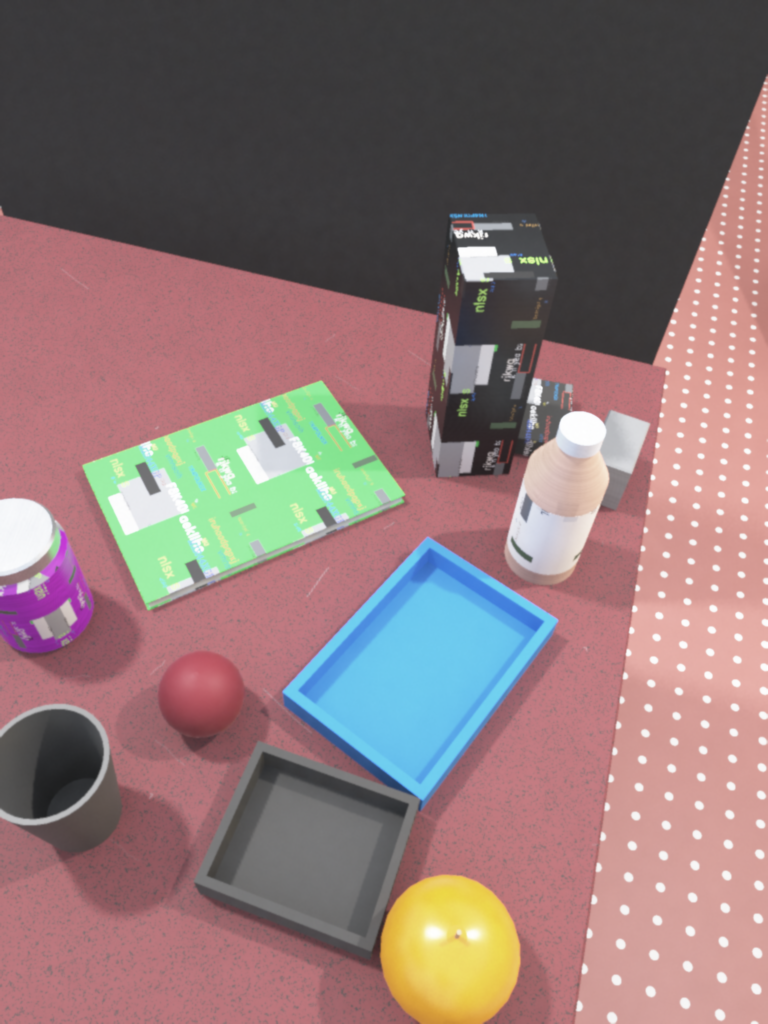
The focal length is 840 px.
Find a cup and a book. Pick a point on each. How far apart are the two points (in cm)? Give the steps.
Cup: at (58, 777), depth ≈ 53.4 cm
Book: at (238, 491), depth ≈ 68.9 cm
Gap in the image plane ≈ 20.4 cm
Depth gap = 68.9 − 53.4 = 15.5 cm
Straight-line distance = √(gap in the image plane² + depth gap²) = √(20.4² + 15.5²) = 25.6 cm
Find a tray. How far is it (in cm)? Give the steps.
Pixel: (420, 669)
Edge pixels: (348, 755), (484, 574)
Span in the image = √((484 − 348)² + (755 − 574)²) = 226 px
Physical span ≈ 16.9 cm
Distance from the camera = focal length × physical span / span in the image = 840 × 16.9 / 226 = 62.8 cm
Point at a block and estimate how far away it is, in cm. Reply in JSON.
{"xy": [620, 453], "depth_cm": 67.9}
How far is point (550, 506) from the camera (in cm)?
58.5
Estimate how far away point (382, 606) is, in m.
0.63
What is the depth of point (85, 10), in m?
0.90
